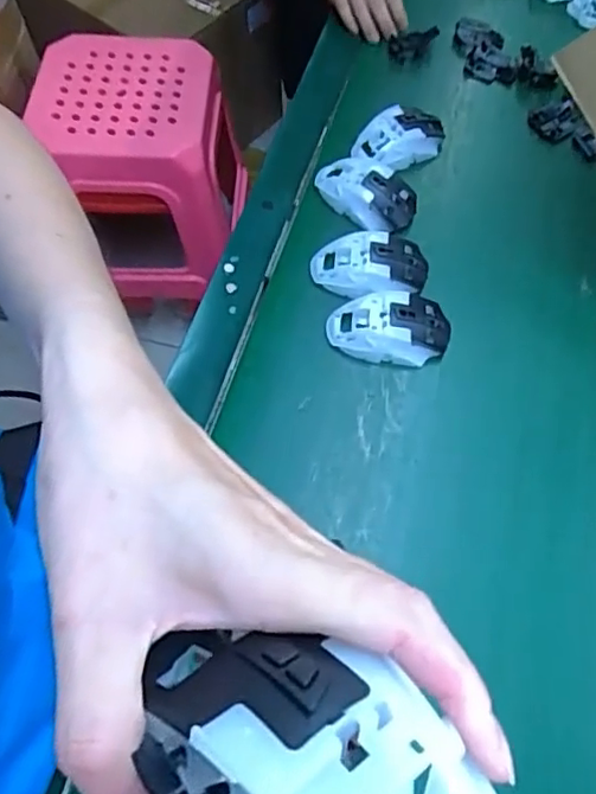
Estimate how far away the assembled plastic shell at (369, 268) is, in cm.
67.8
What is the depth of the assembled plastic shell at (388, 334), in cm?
64.8
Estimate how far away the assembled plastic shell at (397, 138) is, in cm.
77.3
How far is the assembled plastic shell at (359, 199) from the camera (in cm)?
73.3
